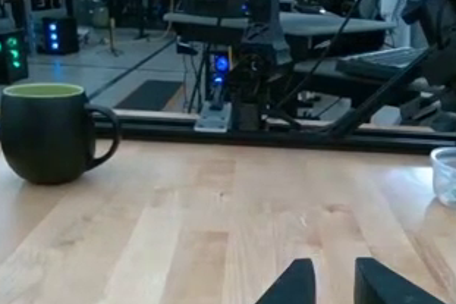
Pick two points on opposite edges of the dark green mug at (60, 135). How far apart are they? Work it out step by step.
Real size ≈ 11.7 cm
Opposite edges: (60, 84), (60, 182)
Apparent size = 182 - 84 = 98 px
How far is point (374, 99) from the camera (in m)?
0.770
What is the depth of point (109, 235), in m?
0.461
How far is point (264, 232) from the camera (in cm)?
48.8
